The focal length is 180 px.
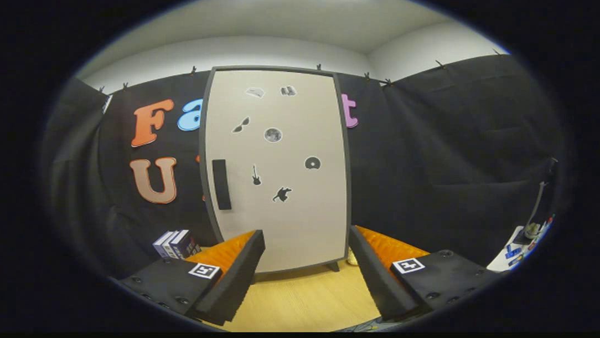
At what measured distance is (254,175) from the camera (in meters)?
0.445

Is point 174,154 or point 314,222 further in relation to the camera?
point 174,154

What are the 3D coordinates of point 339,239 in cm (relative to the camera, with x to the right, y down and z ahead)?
(12.4, 25.7, 53.2)

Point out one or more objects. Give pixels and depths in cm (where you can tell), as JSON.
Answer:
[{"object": "small box", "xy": [176, 244]}, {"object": "light wooden tabletop", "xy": [305, 301]}, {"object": "tall white cabinet", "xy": [277, 168], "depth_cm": 46.3}, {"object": "black handle", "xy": [222, 184], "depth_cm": 40.6}]

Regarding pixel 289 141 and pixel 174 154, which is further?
pixel 174 154

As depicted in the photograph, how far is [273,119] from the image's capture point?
462 millimetres

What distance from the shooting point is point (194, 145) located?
3.069 feet

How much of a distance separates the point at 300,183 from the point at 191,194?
2.552ft

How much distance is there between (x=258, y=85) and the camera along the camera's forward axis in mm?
453

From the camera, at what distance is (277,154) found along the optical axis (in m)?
0.463

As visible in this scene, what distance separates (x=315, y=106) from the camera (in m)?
0.503

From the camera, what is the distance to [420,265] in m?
0.067

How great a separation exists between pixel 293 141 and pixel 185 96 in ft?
3.222

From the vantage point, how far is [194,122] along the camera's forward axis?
934mm

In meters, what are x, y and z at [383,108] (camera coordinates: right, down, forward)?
(0.642, -0.536, 1.230)

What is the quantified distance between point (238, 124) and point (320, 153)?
0.240m

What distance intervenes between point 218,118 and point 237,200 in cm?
24.6

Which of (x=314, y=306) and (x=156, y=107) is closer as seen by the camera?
(x=314, y=306)
